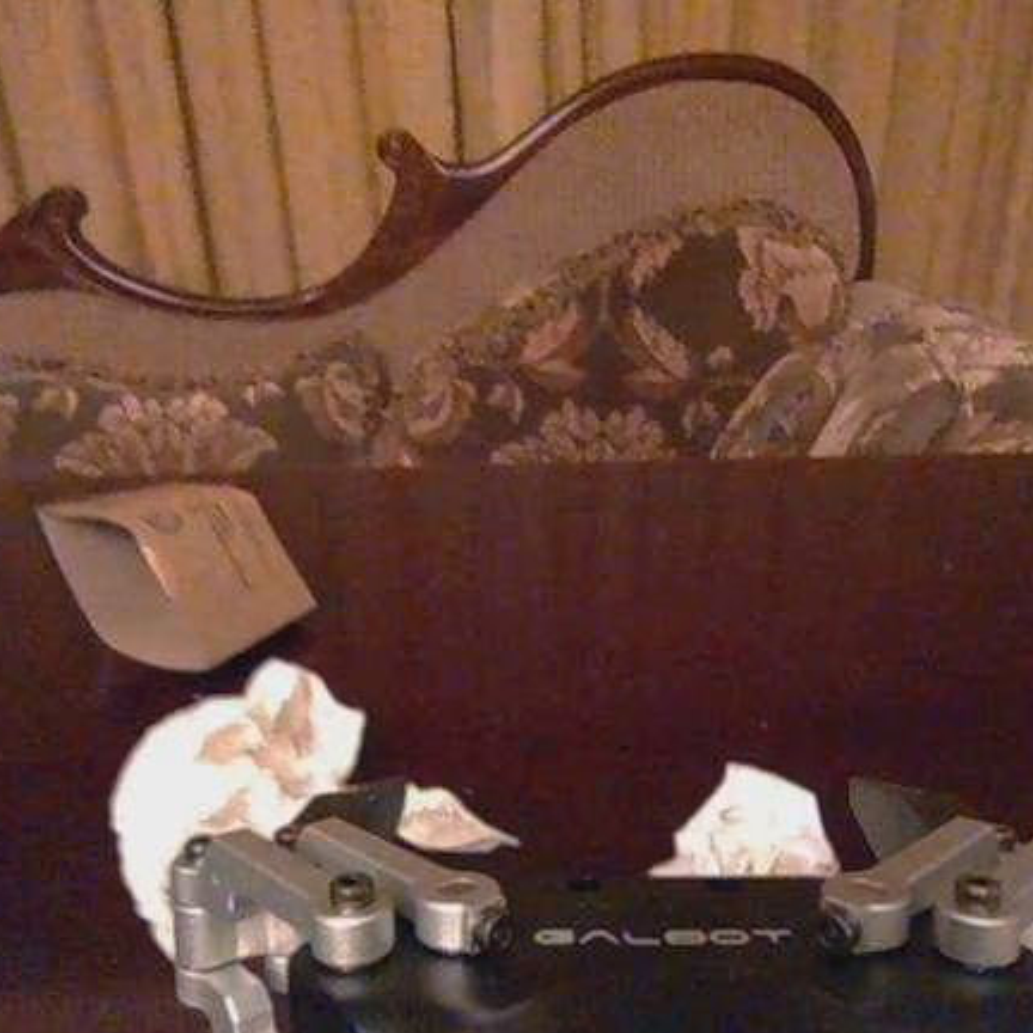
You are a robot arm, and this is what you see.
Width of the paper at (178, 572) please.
That'd be about 3.0 inches.
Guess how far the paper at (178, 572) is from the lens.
Estimated at 13.0 inches.
